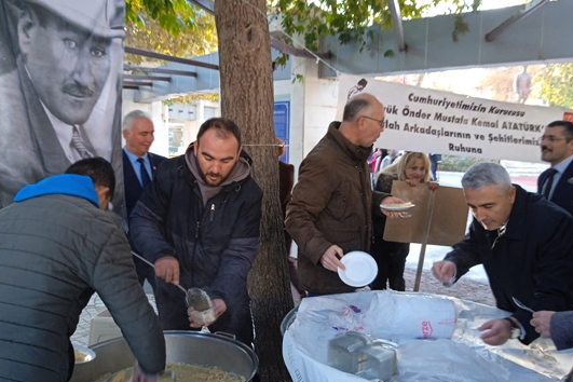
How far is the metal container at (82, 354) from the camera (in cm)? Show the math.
Edge pixels: (74, 354), (95, 354)
Real size ≈ 8.6 cm
Apparent size = 95 - 74 = 21 px
Focal length ≈ 470 px
Depth = focal length * real size / apparent size = 470 * 8.6 / 21 = 192.5 cm
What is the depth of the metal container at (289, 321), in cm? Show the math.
Edge pixels: (299, 304), (280, 331)
Real size ≈ 14.1 cm
Apparent size = sqrt((299 - 280)^2 + (331 - 304)^2) = 33 px
Depth = focal length * real size / apparent size = 470 * 14.1 / 33 = 200.8 cm
